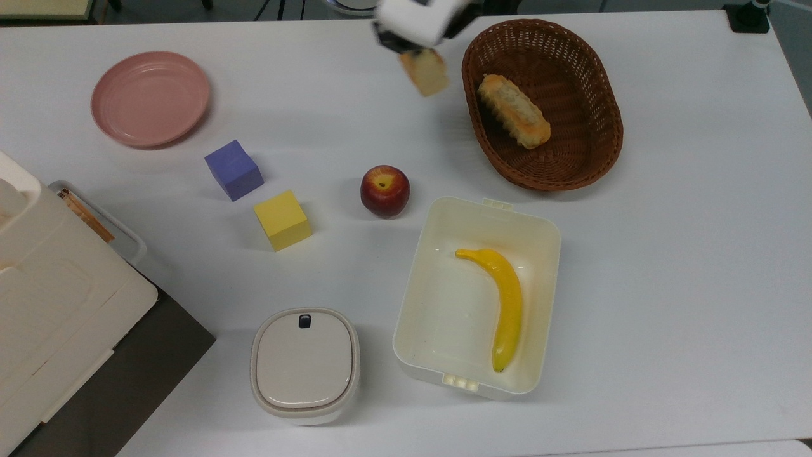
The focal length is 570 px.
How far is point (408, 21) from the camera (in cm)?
52.0
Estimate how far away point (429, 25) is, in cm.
52.0
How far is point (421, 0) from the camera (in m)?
0.518
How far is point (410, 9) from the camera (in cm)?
51.9
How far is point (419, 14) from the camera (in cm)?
51.9
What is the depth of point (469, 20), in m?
0.664
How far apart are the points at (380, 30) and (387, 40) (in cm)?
1.4
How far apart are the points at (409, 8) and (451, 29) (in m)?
0.183
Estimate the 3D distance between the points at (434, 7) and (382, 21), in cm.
5.0
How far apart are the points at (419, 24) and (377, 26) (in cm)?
13.5
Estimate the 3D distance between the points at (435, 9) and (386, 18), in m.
0.046
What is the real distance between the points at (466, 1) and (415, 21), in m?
0.059
